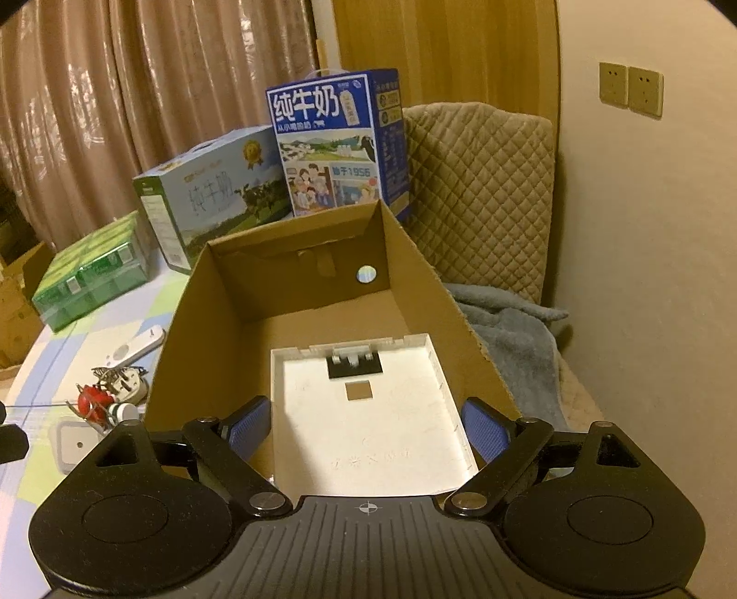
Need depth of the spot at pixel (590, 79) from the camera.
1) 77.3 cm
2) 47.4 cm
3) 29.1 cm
2)
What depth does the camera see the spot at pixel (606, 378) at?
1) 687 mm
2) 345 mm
1)
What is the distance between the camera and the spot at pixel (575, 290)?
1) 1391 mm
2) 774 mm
2)
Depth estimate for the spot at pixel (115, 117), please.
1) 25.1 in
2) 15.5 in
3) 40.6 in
3)
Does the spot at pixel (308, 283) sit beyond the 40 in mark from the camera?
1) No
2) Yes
1)
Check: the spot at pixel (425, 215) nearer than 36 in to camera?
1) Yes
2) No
1)
